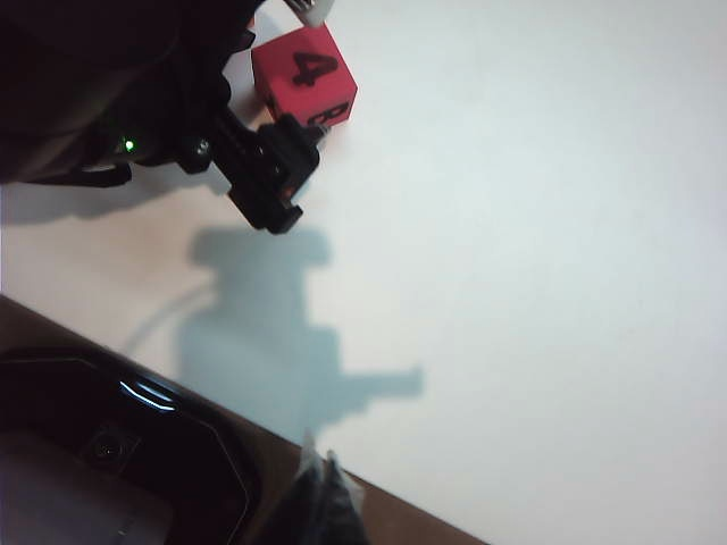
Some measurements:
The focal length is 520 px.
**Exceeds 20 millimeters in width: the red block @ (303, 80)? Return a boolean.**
True

